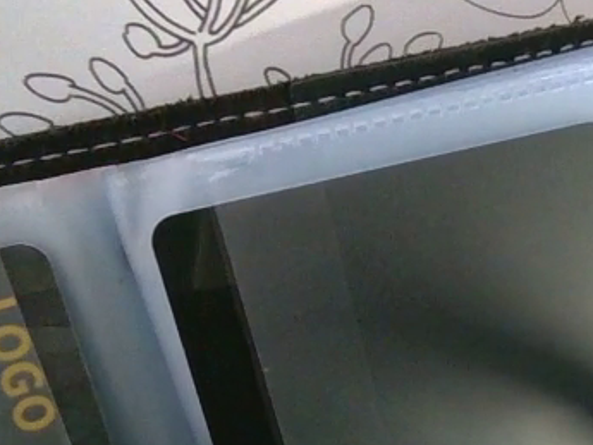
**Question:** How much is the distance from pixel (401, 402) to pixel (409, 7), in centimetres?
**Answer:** Around 5.3cm.

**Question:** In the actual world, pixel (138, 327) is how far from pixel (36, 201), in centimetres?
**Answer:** Around 1.7cm.

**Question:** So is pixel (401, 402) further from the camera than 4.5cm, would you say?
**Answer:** Yes.

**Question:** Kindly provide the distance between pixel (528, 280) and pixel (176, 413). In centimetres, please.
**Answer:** Around 4.4cm.

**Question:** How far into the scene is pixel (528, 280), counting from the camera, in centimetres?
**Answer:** Around 8.6cm.

